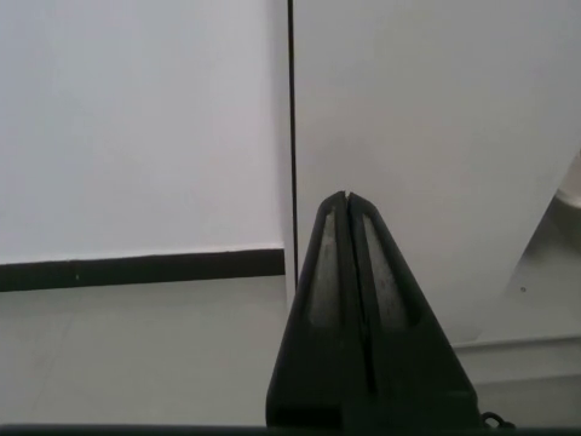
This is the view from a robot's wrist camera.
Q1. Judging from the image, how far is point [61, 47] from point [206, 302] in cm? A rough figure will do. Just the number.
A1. 51

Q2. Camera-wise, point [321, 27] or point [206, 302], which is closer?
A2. point [321, 27]

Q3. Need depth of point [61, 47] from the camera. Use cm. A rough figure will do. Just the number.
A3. 57

